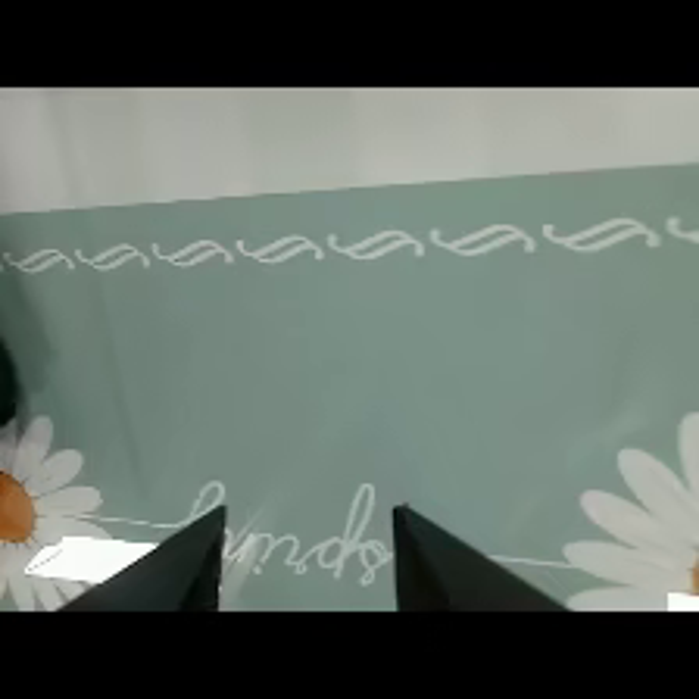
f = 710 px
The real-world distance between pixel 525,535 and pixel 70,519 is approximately 21 cm.
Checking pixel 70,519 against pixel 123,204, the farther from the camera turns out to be pixel 70,519.
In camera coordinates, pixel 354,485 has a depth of 28 cm.
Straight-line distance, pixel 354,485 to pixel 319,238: 10 cm.
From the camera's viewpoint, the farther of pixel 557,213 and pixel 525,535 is pixel 525,535.
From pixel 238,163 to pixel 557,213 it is 11 cm.
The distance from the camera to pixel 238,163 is 25 cm.
